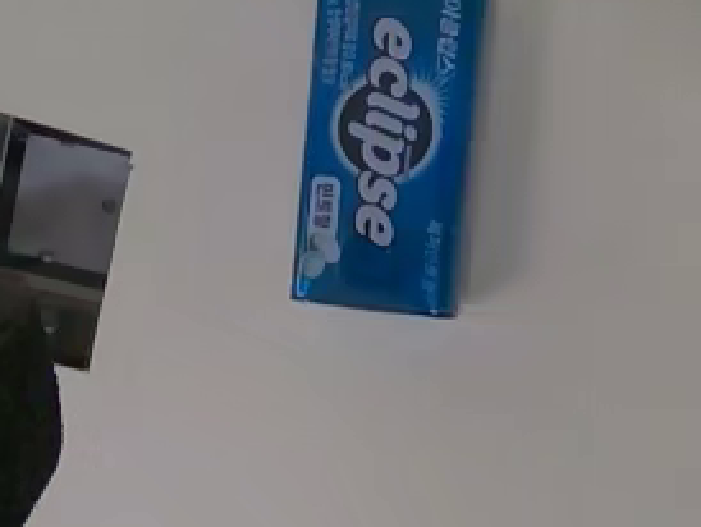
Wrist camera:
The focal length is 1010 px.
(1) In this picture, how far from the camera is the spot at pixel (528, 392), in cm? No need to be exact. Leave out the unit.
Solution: 25
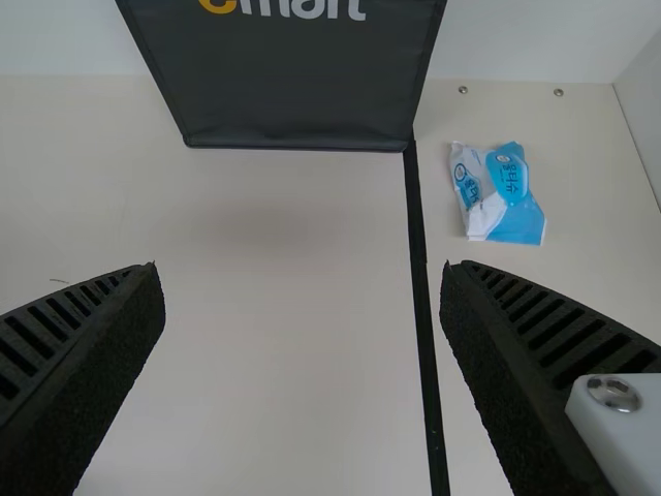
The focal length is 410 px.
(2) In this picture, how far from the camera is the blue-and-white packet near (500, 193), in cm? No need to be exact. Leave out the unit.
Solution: 44
